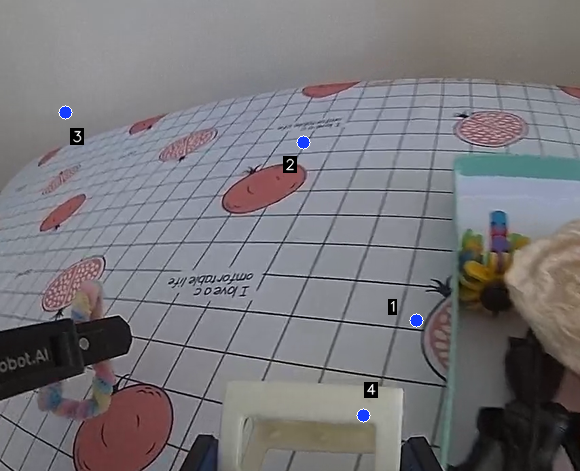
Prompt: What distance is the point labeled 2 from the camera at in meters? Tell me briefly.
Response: I'd estimate 0.374 m.

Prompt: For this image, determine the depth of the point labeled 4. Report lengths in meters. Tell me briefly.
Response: Looks like 0.095 m.

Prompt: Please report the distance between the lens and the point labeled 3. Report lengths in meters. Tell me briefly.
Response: 0.730 m, roughly.

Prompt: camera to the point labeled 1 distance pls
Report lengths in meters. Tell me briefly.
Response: The point labeled 1 sits about 0.193 m away.

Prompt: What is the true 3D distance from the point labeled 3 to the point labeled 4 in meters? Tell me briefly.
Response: I'd say 0.843 m.

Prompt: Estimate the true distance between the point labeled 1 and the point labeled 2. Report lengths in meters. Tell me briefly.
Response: I get 0.225 m.

